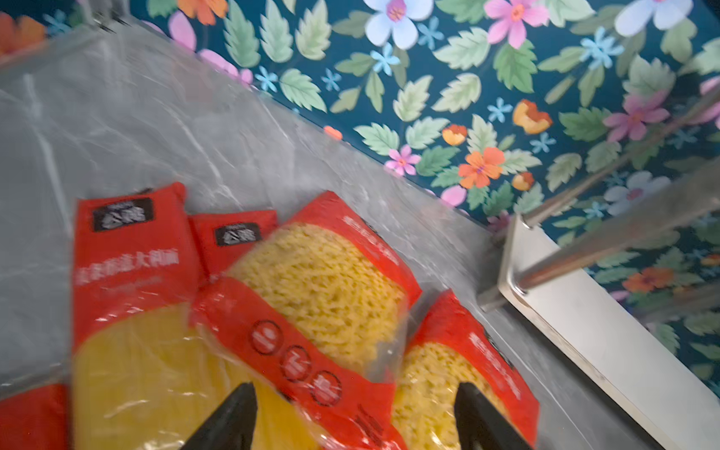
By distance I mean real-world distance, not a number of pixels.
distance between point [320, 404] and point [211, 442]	13.5 cm
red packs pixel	[320, 288]
